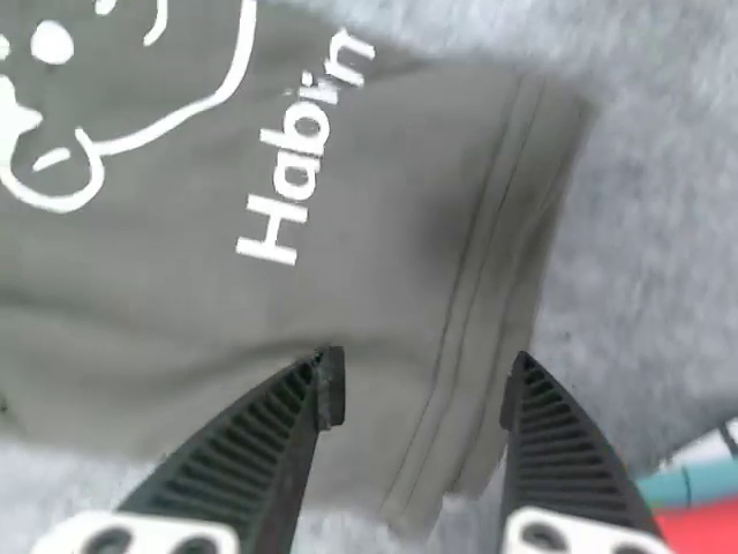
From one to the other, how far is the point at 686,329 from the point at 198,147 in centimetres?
17.8

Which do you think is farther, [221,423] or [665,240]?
[665,240]

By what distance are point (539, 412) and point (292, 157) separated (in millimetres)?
109

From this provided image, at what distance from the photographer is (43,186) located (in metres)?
0.17

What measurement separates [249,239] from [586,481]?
0.12 m

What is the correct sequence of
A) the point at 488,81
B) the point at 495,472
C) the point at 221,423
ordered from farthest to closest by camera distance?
the point at 495,472 → the point at 488,81 → the point at 221,423

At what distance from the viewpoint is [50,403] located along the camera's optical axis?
177 mm

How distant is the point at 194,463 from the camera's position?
0.09 meters

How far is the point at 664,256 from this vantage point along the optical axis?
18.0cm

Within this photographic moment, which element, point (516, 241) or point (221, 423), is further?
point (516, 241)

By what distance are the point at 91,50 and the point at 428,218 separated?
0.382 feet

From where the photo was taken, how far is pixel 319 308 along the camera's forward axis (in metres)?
0.17

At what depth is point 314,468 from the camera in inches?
7.34

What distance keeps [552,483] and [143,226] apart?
0.14 meters

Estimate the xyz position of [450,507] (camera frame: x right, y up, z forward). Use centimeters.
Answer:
(2.6, -8.5, 19.2)

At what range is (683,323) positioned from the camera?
185mm

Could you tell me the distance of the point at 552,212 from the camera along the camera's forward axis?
174 mm

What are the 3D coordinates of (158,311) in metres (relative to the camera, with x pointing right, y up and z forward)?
(-0.073, -0.011, 0.171)

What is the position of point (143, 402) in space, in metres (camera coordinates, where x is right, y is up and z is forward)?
(-0.081, -0.043, 0.179)

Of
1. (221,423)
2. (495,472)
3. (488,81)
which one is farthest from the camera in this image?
(495,472)

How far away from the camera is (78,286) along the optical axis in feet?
0.55

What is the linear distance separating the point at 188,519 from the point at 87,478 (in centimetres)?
13.6

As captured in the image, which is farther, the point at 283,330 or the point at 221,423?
the point at 283,330
